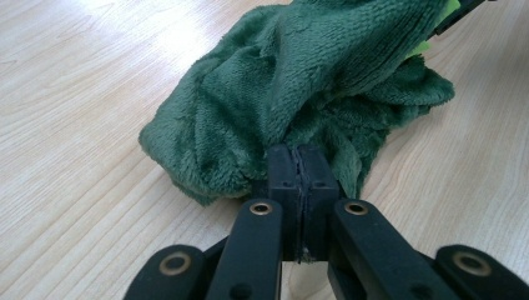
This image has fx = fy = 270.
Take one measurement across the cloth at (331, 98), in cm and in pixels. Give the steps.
True span ~ 16.5 cm
Opposite edges: (159, 107), (453, 92)
Span in the image = sqrt((453 - 159)**2 + (107 - 92)**2) = 294 px
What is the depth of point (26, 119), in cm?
19.2
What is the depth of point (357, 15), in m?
0.105
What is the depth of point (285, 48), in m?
0.107
